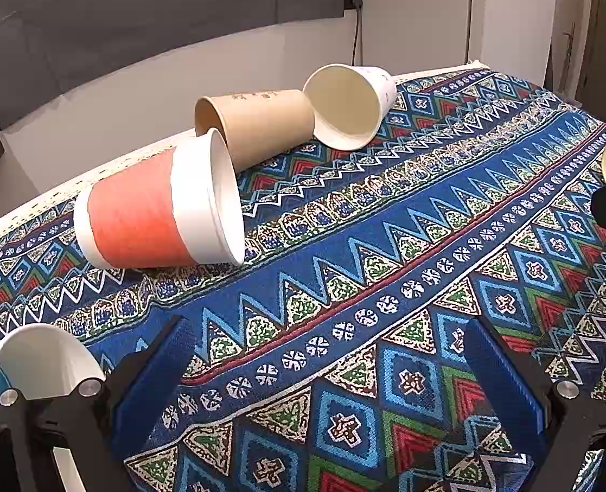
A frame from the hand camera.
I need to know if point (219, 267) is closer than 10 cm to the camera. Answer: no
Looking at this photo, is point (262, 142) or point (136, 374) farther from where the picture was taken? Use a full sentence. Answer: Seen from the camera, of point (262, 142) and point (136, 374) the further one is point (262, 142).
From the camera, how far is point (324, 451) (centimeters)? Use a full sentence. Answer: Along the camera's viewing axis, point (324, 451) is 12.1 cm out.
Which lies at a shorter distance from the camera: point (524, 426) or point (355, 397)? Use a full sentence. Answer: Of point (355, 397) and point (524, 426), the one nearer the lens is point (524, 426).
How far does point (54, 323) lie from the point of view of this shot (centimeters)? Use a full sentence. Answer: Point (54, 323) is at a depth of 17.3 cm.
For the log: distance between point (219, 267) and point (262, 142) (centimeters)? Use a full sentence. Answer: Going straight from point (219, 267) to point (262, 142) covers 10.3 cm.
